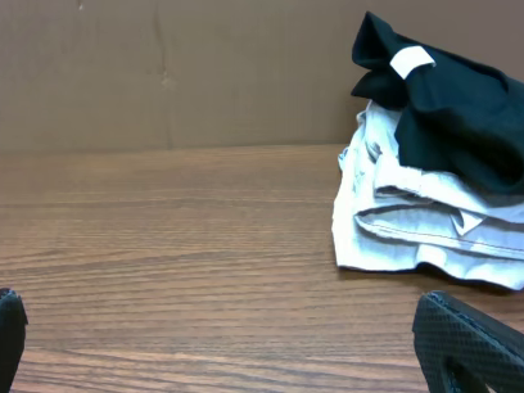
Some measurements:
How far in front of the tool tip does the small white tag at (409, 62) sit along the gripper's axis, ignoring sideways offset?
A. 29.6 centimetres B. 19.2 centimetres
A. 29.6 centimetres
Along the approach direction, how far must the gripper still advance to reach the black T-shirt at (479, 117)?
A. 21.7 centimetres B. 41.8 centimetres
A. 21.7 centimetres
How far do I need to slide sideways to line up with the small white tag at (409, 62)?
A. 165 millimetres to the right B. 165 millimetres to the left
A. 165 millimetres to the right
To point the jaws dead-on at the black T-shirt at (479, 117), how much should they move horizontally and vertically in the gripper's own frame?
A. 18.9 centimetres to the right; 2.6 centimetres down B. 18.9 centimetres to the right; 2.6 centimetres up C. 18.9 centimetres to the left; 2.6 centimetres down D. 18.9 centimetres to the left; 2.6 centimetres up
A. 18.9 centimetres to the right; 2.6 centimetres down
